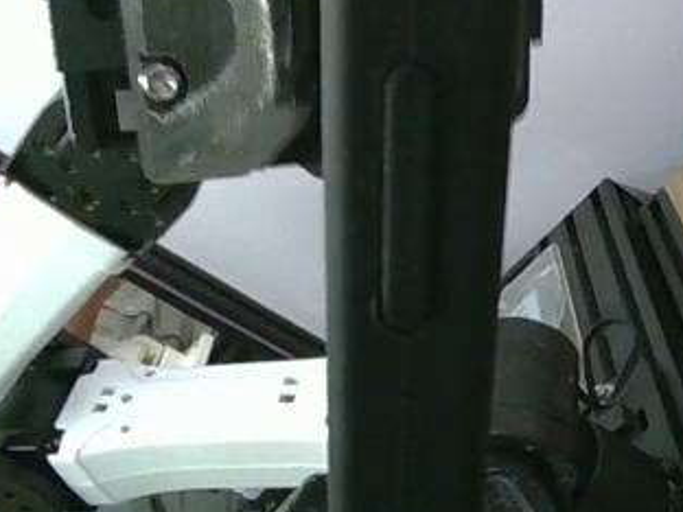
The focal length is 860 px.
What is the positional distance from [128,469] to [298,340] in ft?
1.22

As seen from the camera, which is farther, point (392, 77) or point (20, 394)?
point (20, 394)

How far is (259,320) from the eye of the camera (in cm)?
78.9

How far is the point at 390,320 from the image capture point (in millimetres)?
64

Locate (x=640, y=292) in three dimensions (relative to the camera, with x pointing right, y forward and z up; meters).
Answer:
(0.194, 0.544, -0.023)

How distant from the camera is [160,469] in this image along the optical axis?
0.43 meters

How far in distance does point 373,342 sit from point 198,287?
71.9 cm

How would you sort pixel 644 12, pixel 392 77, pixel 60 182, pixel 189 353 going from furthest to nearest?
pixel 189 353 → pixel 644 12 → pixel 60 182 → pixel 392 77

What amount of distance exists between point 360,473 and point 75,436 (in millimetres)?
397

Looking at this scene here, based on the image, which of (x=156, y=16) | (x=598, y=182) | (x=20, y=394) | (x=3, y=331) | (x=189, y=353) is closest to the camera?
(x=156, y=16)

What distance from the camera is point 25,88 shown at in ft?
2.21

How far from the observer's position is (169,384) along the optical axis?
0.44 m

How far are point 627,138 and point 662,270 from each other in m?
0.14

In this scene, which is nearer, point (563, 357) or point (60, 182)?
point (60, 182)

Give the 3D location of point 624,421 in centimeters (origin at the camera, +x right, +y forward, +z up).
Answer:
(16.1, 47.9, -9.4)

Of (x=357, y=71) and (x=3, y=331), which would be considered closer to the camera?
(x=357, y=71)

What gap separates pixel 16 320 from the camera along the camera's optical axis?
367 mm

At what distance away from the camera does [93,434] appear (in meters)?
0.43

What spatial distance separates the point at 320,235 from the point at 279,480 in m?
0.35

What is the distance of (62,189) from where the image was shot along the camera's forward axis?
1.005 feet

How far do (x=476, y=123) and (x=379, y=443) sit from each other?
0.089ft

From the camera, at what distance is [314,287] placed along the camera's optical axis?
2.545 feet

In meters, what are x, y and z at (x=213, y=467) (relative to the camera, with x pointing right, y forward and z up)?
(-0.062, 0.424, -0.102)
